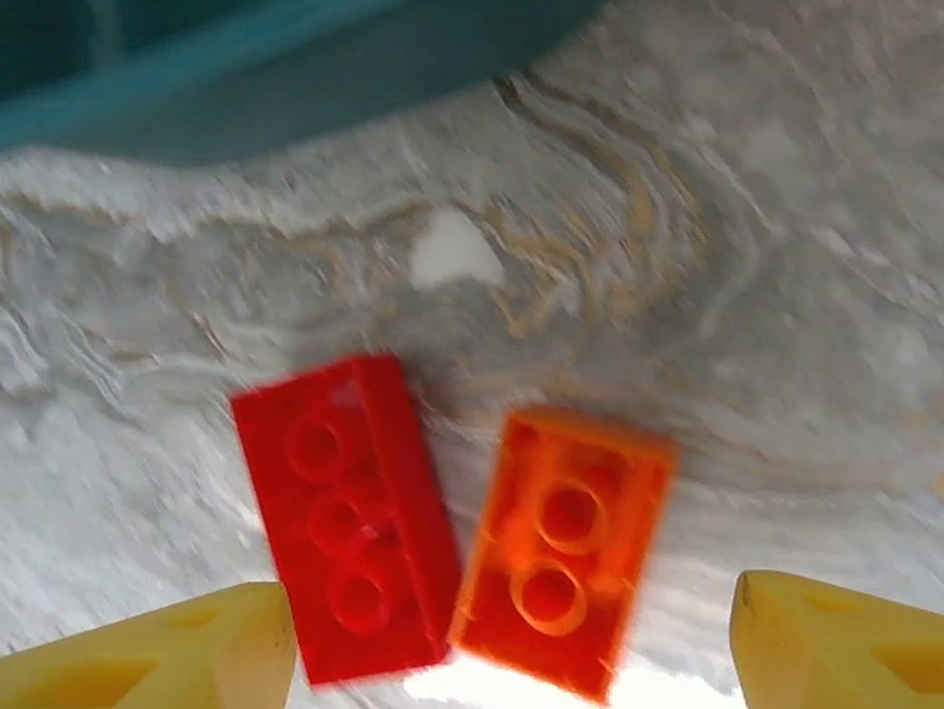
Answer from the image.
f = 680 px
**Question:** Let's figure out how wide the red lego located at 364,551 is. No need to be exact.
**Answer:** 4 cm

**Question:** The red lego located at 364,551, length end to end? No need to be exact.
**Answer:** 6 cm

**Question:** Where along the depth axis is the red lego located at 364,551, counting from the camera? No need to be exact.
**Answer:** 14 cm

